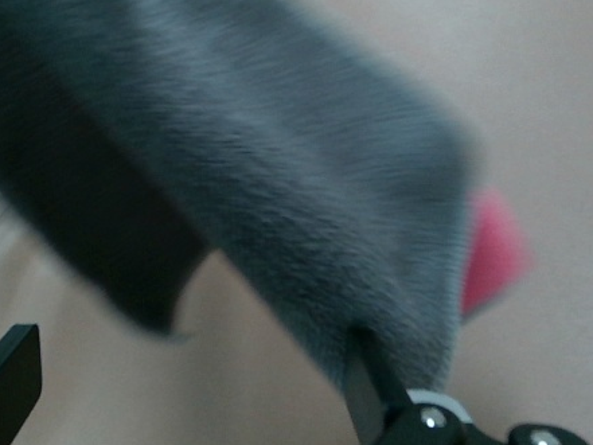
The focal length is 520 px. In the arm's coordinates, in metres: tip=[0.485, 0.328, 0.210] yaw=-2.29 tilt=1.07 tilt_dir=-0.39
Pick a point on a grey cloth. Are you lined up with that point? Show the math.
Grey cloth: at (203, 94)
Where the gripper would land, going straight down: below the picture
Gap right in the picture: about 0.038 m
Gap up in the picture: about 0.035 m
Picture right, in the arm's axes = (cos(yaw), sin(yaw)) = (cos(-2.29), sin(-2.29)) = (-0.659, -0.752)
Picture up, in the arm's axes = (-sin(yaw), cos(yaw)) = (0.752, -0.659)
Move = gap right * picture right + gap up * picture up = 0.038 * (-0.659, -0.752) + 0.035 * (0.752, -0.659) = (0.001, -0.052) m
Target = tip + move = (0.485, 0.328) + (0.001, -0.052) = (0.486, 0.276) m
Length of the move = sqrt(0.001^2 + (-0.052)^2) = 0.052 m
Lined up (within 0.02 m)? 0.052 >= 0.02, so no
